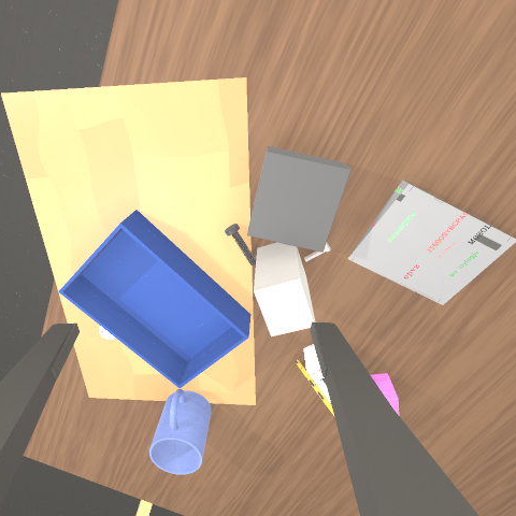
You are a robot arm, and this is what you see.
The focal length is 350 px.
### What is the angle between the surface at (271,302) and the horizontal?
0 degrees

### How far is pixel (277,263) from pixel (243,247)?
6.5 cm

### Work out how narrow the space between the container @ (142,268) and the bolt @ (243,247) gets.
5.7 cm

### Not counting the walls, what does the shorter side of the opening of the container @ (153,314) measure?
12.7 cm

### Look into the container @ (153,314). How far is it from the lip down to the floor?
4.9 cm

